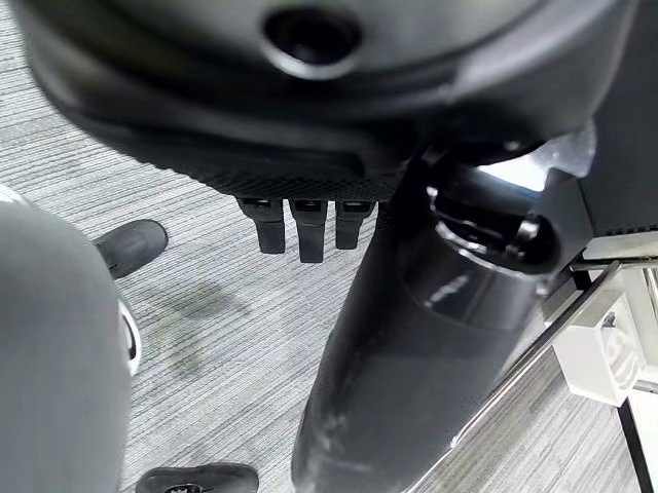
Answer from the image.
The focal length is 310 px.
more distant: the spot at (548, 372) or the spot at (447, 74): spot at (548, 372)
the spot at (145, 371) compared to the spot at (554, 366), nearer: spot at (145, 371)
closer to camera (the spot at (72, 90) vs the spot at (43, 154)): spot at (72, 90)
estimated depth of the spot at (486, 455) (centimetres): 85.1
